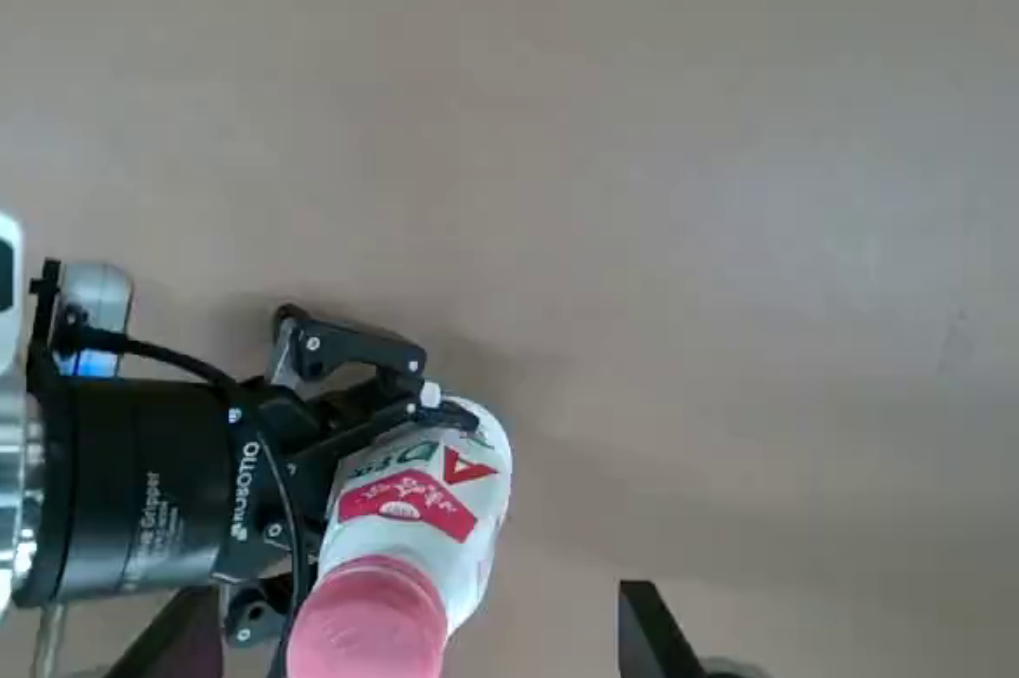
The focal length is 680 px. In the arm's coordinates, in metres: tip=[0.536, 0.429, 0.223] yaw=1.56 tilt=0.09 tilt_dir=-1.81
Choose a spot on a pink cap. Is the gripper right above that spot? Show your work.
Pink cap: pixel (367, 636)
Going straight down, the gripper lands at: (466, 460)
Gap right in the image ≈ -0.019 m
Gap up in the image ≈ -0.023 m
Image right, in the arm's axes = (cos(yaw), sin(yaw)) = (cos(1.56), sin(1.56)) = (0.011, 1.000)
Image up, in the arm's axes = (-sin(yaw), cos(yaw)) = (-1.000, 0.011)
Move = gap right * image right + gap up * image up = -0.019 * (0.011, 1.000) + (-0.023) * (-1.000, 0.011) = (0.023, -0.019) m
New position = tip + move = (0.536, 0.429) + (0.023, -0.019) = (0.559, 0.410) m
Length of the move = sqrt(0.023^2 + (-0.019)^2) = 0.030 m
Lined up (within 0.02 m)? 0.030 >= 0.02, so no
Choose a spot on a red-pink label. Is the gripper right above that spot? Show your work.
Red-pink label: pixel (411, 497)
Going straight down, the gripper lands at: (466, 460)
Gap right in the image ≈ -0.016 m
Gap up in the image ≈ -0.003 m
Image right, in the arm's axes = (cos(yaw), sin(yaw)) = (cos(1.56), sin(1.56)) = (0.011, 1.000)
Image up, in the arm's axes = (-sin(yaw), cos(yaw)) = (-1.000, 0.011)
Move = gap right * image right + gap up * image up = -0.016 * (0.011, 1.000) + (-0.003) * (-1.000, 0.011) = (0.003, -0.016) m
New position = tip + move = (0.536, 0.429) + (0.003, -0.016) = (0.539, 0.413) m
Length of the move = sqrt(0.003^2 + (-0.016)^2) = 0.016 m
Lined up (within 0.02 m)? 0.016 < 0.02, so yes
